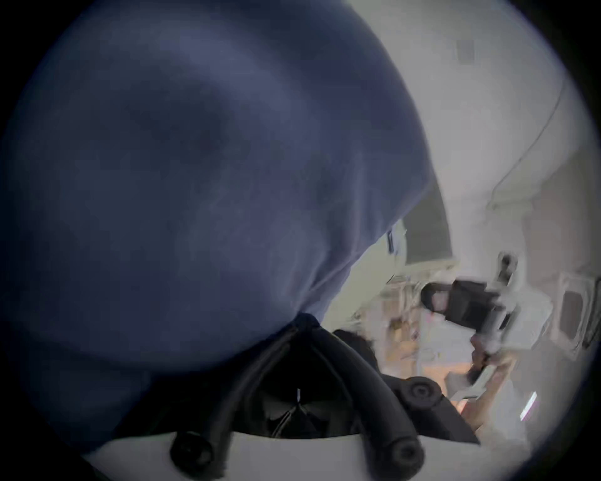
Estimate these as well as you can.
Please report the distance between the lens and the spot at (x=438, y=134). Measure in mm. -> 1256
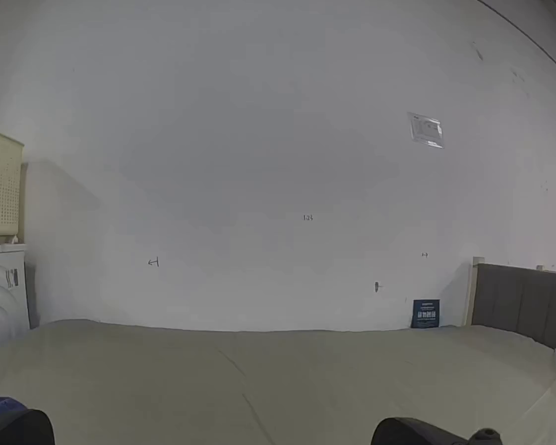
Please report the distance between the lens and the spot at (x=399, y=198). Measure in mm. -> 1267
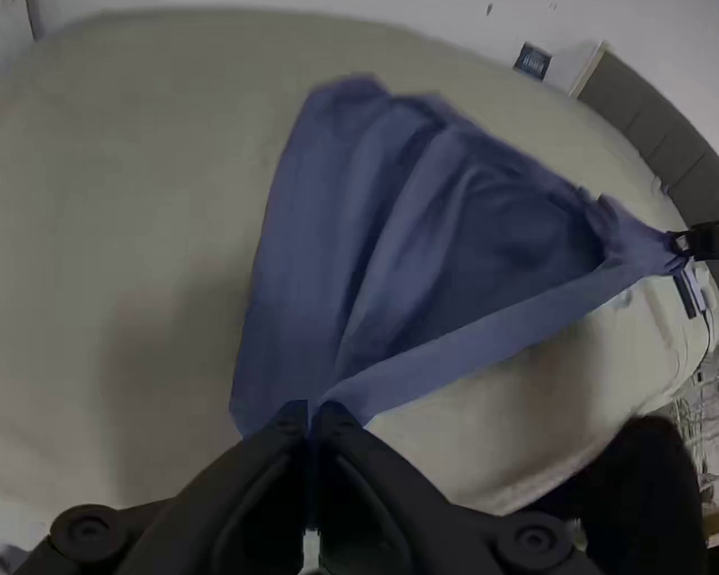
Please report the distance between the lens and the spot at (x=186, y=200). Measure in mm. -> 228
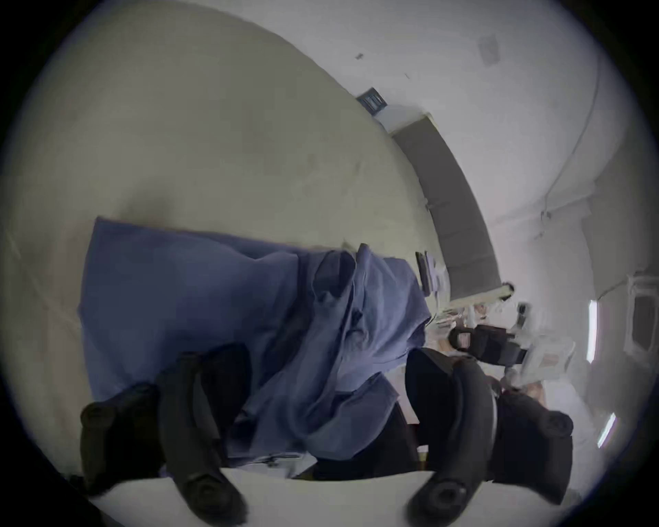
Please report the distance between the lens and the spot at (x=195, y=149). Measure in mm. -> 114
